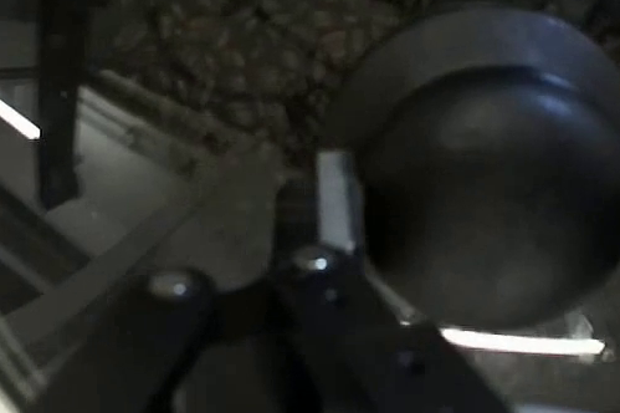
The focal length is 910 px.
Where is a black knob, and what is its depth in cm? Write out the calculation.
Pixel: (506, 192)
Endpoints: (440, 13), (557, 316)
Size in pixels = √((557 − 440)² + (316 − 13)²) = 325 px
Physical size ≈ 5.9 cm
Distance = focal length × physical size / size in pixels = 910 × 5.9 / 325 = 16.5 cm
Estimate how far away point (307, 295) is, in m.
0.119
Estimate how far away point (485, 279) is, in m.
0.159
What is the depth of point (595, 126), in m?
0.155
